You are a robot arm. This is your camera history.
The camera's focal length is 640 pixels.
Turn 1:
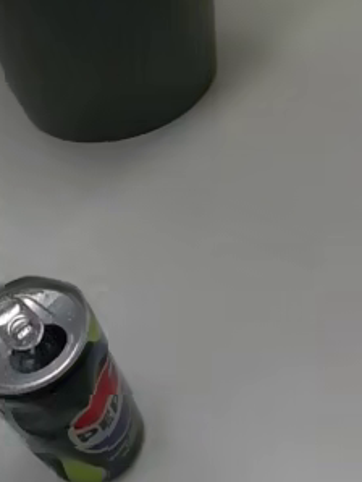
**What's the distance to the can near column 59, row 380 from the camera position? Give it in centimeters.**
22.9 cm

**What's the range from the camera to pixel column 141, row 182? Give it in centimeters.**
43.3 cm

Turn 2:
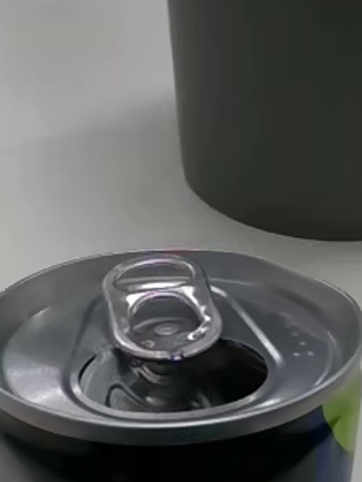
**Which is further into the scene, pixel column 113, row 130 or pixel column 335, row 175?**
pixel column 113, row 130

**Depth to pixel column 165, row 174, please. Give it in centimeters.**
37.6 cm

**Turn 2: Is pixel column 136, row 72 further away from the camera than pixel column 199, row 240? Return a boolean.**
true

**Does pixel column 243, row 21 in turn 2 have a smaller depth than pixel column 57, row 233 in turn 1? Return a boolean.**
true

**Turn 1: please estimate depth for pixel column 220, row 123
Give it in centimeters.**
45.9 cm

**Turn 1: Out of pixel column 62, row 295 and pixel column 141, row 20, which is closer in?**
pixel column 62, row 295

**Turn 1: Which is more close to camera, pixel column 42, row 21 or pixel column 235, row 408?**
pixel column 235, row 408

